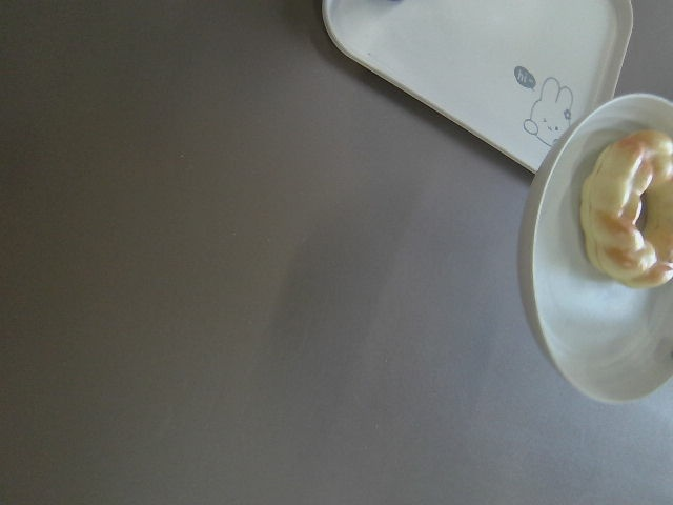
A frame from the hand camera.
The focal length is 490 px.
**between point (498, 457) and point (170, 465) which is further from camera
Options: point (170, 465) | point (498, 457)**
point (498, 457)

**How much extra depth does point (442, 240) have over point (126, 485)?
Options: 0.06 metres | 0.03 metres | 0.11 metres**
0.11 metres

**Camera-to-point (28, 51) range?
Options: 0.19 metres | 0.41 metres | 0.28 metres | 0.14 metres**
0.28 metres

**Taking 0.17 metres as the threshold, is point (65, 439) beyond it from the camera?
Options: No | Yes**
Yes

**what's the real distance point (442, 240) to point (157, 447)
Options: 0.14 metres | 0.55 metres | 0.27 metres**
0.27 metres

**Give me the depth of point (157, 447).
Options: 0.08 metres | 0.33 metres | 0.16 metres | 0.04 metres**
0.33 metres

